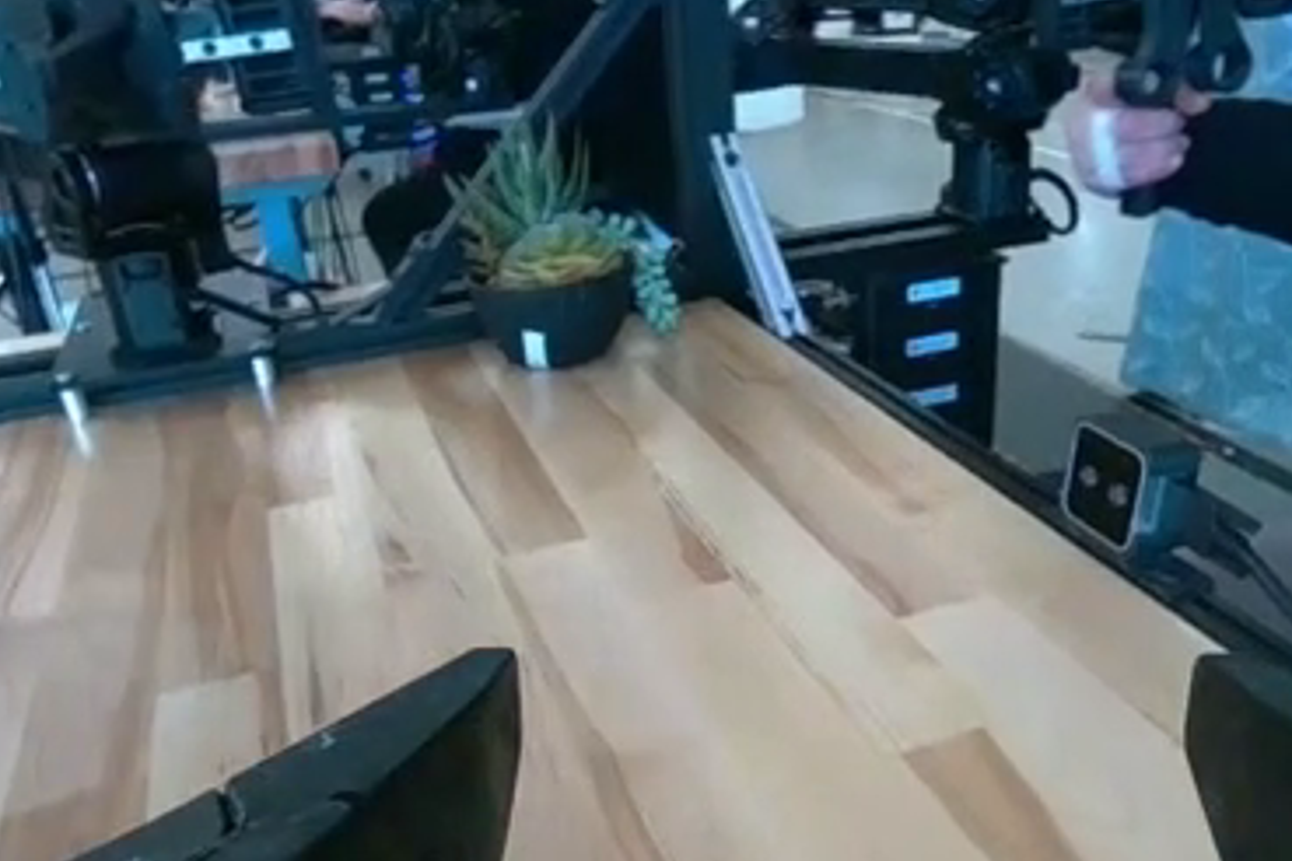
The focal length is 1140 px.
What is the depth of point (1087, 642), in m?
0.42
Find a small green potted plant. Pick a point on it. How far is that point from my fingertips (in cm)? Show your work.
Where the fingertips would meet: at (862, 725), depth ≈ 11.0 cm
Small green potted plant: at (565, 260), depth ≈ 68.2 cm
Forward = object depth − fingertip depth = 68.2 − 11.0 = 57.2 cm
Right of the fingertips ≈ -12.6 cm
Down from the fingertips ≈ -17.9 cm
Straight-line distance = √(forward² + right² + down²) = √(57.2² + (-12.6)² + (-17.9)²) = 61.2 cm
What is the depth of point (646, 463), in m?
0.58
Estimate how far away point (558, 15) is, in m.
1.56
